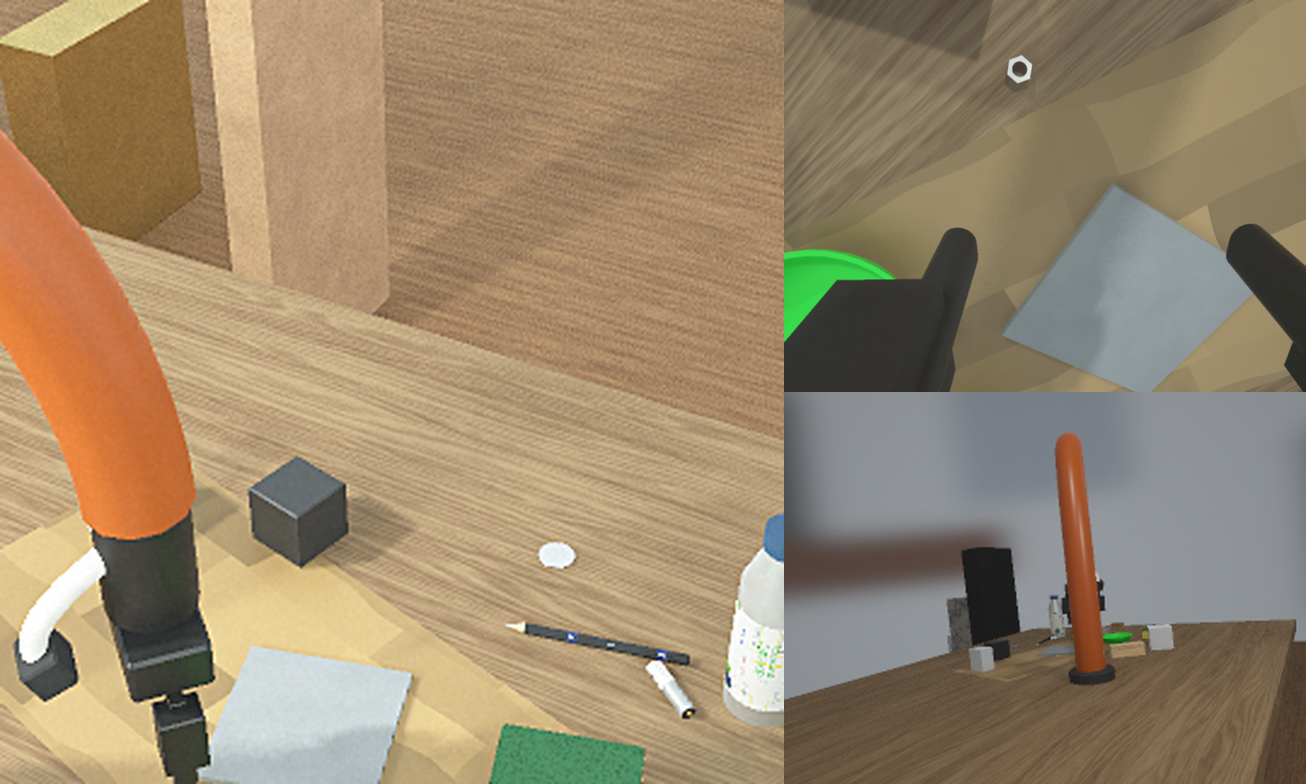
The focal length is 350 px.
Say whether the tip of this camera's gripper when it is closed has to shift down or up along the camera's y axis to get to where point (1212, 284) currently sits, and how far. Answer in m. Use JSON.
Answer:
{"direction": "down", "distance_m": 0.036}

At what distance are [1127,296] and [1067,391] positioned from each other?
88mm

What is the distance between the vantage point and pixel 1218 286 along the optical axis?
0.656 feet

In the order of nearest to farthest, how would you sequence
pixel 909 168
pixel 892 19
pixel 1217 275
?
pixel 892 19, pixel 909 168, pixel 1217 275

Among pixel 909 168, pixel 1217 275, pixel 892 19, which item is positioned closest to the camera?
pixel 892 19

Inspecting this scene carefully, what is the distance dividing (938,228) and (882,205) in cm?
2.9

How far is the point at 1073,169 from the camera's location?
0.172 meters

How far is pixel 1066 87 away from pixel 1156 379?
0.193 m

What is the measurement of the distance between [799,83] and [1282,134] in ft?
0.727

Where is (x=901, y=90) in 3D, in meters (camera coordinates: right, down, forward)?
(-0.062, -0.046, 0.153)

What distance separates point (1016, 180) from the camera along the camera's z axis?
6.78 inches

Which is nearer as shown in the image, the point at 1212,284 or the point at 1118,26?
the point at 1118,26

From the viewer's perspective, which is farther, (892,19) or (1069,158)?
(1069,158)

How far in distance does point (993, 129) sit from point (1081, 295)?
0.103 m

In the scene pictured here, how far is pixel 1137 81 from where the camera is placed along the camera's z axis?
0.157 metres

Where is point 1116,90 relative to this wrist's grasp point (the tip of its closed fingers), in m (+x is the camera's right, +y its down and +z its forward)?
(0.016, -0.061, 0.060)

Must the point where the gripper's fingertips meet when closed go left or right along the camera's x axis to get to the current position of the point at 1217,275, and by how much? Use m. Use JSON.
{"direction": "right", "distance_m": 0.081}

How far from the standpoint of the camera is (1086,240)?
0.599ft

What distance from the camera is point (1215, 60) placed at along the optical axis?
0.508ft

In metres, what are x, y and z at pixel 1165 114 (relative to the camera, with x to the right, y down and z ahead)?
(0.056, -0.038, 0.163)

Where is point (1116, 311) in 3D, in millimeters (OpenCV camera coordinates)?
(41, 67, 203)

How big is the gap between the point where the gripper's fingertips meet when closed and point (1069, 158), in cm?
7.9

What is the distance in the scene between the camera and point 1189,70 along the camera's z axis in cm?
15.6

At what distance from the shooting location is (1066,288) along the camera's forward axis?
19.4cm

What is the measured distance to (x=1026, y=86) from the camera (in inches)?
6.11

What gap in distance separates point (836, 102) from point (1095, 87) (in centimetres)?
11.4
